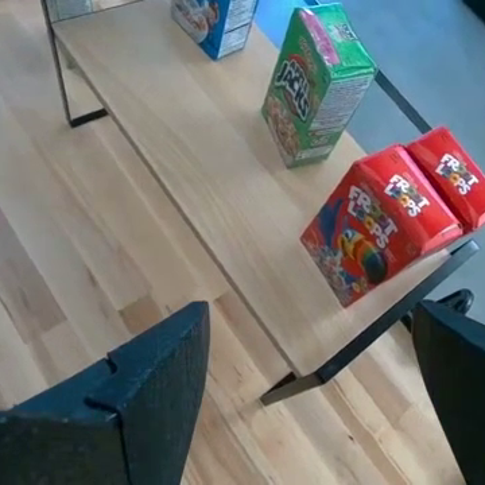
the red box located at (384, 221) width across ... 2.8 in
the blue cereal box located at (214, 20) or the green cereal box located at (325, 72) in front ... The green cereal box
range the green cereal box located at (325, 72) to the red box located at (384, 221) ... 4.7 in
